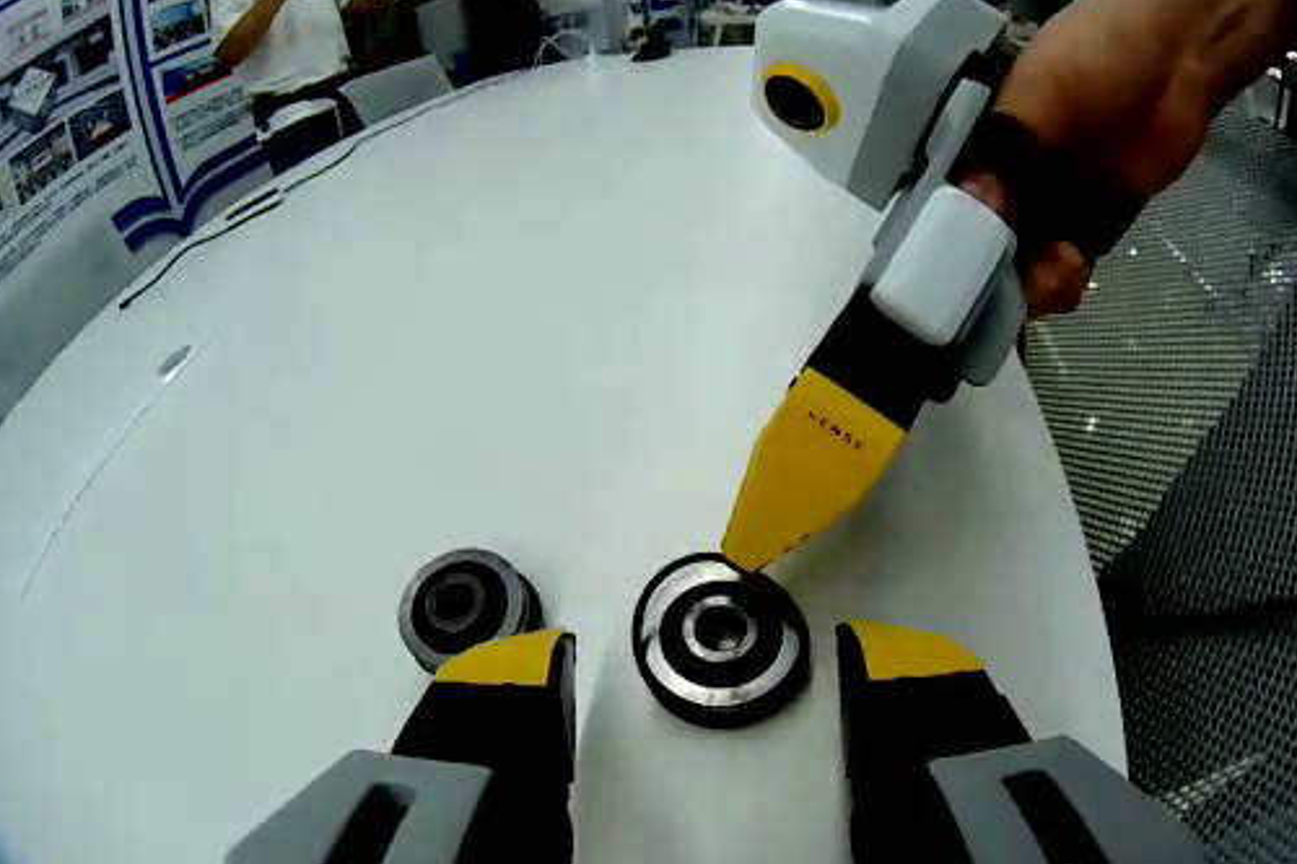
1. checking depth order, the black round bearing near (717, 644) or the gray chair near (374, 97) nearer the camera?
the black round bearing
